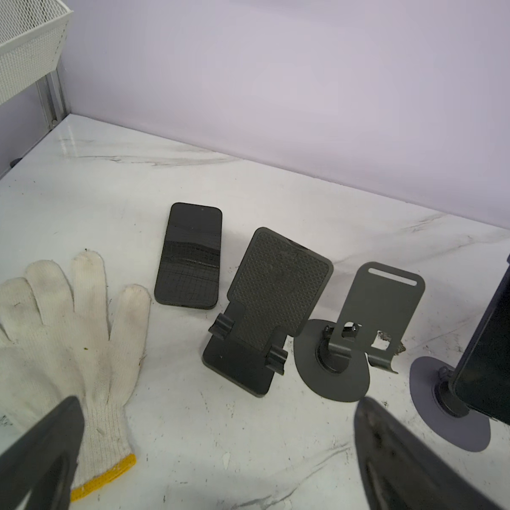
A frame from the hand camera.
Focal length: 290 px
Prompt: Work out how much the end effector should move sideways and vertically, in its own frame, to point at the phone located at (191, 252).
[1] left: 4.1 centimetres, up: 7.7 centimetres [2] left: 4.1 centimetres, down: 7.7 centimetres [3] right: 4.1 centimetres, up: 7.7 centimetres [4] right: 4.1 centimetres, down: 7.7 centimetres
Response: [2] left: 4.1 centimetres, down: 7.7 centimetres

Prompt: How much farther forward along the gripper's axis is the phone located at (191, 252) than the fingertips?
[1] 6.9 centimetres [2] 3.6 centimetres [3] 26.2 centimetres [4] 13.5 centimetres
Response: [3] 26.2 centimetres

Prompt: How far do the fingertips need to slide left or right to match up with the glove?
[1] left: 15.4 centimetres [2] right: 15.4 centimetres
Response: [1] left: 15.4 centimetres

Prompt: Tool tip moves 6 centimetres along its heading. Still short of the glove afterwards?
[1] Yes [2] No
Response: [1] Yes

